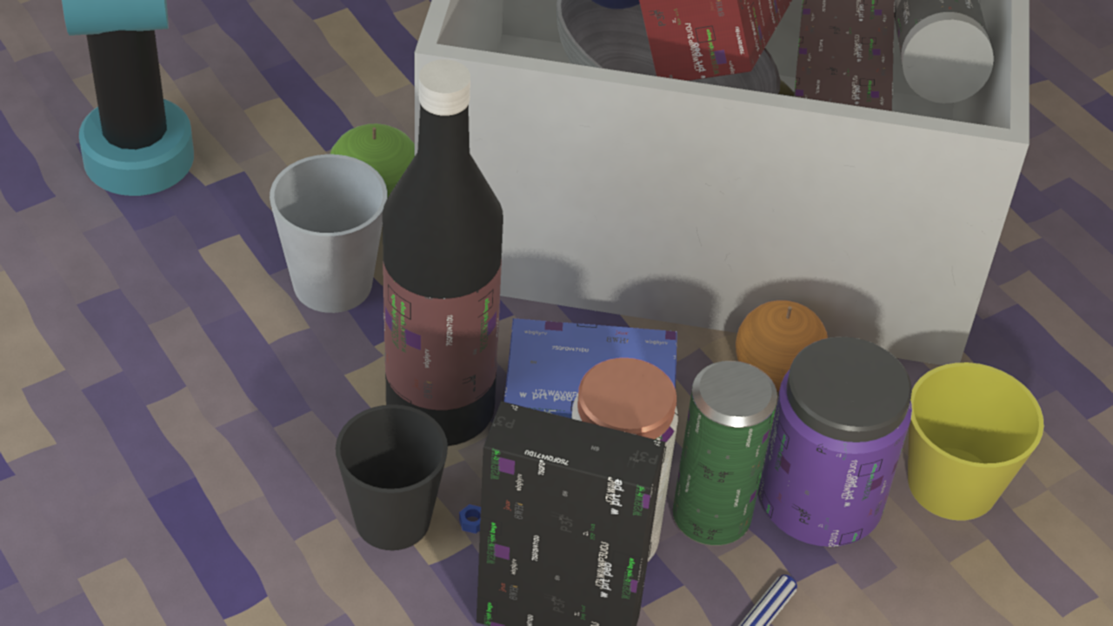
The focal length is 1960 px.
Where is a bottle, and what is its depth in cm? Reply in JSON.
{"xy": [443, 268], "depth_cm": 120.7}
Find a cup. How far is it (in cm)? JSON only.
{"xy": [329, 208], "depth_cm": 142.0}
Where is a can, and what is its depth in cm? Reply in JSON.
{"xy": [723, 452], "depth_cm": 121.6}
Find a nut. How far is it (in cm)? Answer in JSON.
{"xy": [469, 513], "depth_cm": 129.7}
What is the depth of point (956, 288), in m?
1.353
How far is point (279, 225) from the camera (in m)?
1.358
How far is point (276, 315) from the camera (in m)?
1.411
